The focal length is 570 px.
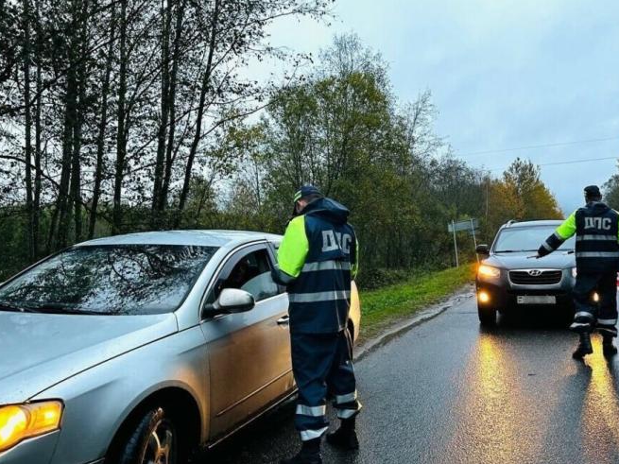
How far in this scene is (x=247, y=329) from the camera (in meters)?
3.97

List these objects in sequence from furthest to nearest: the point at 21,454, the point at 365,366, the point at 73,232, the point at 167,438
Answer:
the point at 73,232 → the point at 365,366 → the point at 167,438 → the point at 21,454

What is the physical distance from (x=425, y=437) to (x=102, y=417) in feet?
8.16

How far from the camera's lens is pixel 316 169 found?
28279mm

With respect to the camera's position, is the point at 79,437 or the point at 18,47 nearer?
the point at 79,437

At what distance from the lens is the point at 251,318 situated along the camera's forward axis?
4.05 meters

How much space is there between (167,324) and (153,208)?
764 centimetres

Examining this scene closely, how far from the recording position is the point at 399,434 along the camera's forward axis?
4.33 m

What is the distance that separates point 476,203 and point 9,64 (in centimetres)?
5230

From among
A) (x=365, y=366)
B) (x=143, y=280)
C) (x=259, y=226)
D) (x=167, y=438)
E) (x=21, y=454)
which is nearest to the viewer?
(x=21, y=454)

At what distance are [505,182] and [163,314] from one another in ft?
227

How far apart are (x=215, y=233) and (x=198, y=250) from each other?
0.58m

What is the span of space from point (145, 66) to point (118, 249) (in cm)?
697

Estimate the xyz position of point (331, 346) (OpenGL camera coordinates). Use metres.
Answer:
(0.14, -0.75, -3.72)

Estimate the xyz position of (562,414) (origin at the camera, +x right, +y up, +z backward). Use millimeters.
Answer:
(2083, -1501, -4557)

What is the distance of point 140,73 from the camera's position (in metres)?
10.4

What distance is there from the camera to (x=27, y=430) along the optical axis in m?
2.49

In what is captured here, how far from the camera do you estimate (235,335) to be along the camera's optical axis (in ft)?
12.6

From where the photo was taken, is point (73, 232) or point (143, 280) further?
point (73, 232)

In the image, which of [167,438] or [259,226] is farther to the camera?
[259,226]

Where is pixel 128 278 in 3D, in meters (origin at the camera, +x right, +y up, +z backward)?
(-1.26, -0.32, -4.03)

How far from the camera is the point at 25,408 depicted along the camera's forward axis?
99.2 inches

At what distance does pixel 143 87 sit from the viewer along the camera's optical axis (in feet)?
34.7
